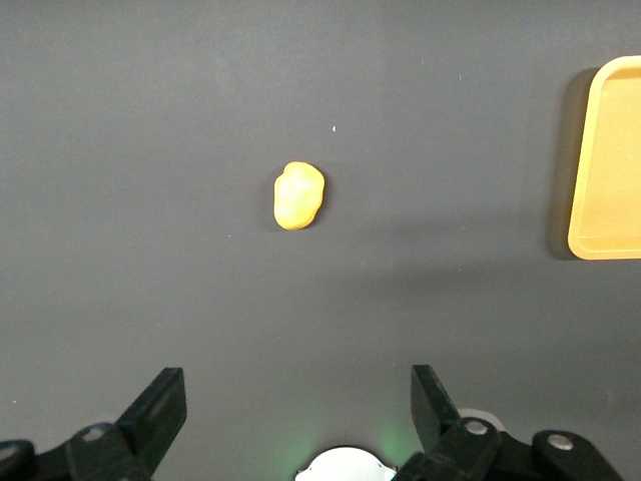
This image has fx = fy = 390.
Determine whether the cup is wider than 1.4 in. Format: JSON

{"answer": null}

